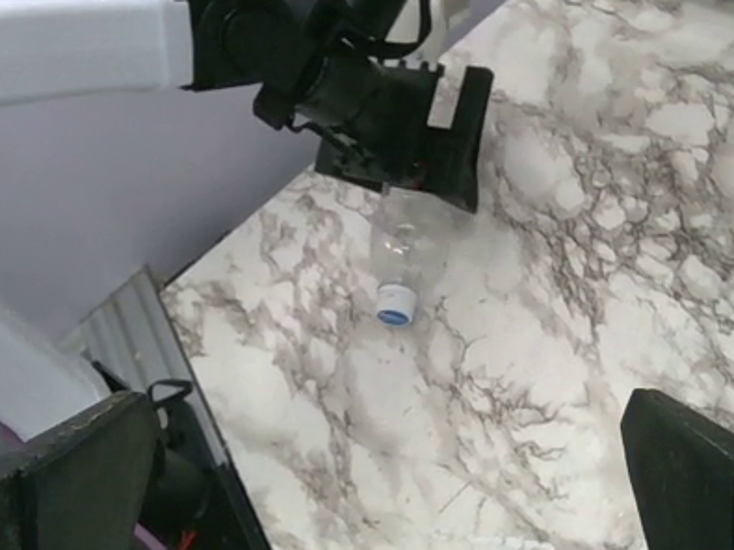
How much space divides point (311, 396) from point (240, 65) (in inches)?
11.34

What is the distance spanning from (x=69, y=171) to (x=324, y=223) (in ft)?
0.797

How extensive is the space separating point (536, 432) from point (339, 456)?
0.159m

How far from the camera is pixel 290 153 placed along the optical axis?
0.863 meters

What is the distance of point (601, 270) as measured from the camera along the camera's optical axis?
1.934 feet

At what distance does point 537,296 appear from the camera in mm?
605

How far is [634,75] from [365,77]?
26.8 centimetres

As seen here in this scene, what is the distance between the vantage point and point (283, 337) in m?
0.717

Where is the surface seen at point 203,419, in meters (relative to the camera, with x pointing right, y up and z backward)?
(-0.142, -0.127, -0.714)

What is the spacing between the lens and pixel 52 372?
1.695ft

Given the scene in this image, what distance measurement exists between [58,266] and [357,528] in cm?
43.9

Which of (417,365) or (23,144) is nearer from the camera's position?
(417,365)

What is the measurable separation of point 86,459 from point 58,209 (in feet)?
2.377

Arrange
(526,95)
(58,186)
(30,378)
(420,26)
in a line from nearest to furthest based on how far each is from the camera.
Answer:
(30,378)
(420,26)
(526,95)
(58,186)

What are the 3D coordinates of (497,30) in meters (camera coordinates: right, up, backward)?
(0.129, 0.240, -0.795)

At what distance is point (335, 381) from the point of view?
2.170 feet

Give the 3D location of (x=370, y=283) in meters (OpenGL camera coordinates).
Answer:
(0.005, -0.008, -0.700)

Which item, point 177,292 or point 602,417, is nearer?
point 602,417

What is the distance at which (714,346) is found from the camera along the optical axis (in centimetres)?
51.5

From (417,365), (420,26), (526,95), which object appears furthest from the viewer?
(526,95)

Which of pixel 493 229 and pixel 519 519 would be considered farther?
pixel 493 229

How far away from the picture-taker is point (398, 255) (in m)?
0.701

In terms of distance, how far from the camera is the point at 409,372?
0.628 metres
